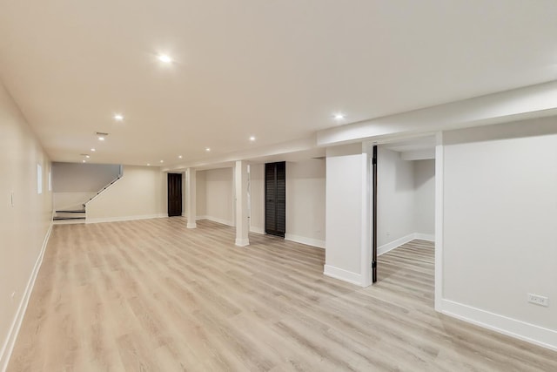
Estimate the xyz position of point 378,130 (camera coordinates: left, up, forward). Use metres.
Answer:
(-1.35, 0.75, 3.19)

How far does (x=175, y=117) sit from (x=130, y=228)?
6.94 m

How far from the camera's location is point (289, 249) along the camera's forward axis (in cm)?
570

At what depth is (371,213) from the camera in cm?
371

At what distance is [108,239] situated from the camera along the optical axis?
6844 millimetres

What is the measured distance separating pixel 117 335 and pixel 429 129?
13.4ft

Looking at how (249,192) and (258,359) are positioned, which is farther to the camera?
(249,192)

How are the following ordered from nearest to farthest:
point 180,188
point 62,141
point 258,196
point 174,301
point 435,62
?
1. point 435,62
2. point 174,301
3. point 62,141
4. point 258,196
5. point 180,188

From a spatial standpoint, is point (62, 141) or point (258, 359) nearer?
point (258, 359)

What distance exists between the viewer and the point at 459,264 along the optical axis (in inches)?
110

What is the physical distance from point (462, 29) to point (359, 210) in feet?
8.73

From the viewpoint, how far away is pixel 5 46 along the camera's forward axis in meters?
1.56

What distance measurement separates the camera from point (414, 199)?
6.54 meters

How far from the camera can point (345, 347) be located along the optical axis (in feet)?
7.39

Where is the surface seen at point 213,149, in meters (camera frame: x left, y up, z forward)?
(1.63, 0.92, 5.91)

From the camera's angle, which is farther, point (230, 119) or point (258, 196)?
point (258, 196)

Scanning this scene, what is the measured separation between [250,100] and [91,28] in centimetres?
143

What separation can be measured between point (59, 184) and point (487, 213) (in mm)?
13843

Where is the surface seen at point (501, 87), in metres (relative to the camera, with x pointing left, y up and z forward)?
(-2.06, 0.91, 2.18)

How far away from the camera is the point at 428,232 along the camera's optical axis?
6.37 m

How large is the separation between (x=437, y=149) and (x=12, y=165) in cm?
482

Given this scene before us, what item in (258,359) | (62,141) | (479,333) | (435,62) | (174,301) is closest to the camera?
(435,62)

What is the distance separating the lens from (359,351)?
2.20 metres
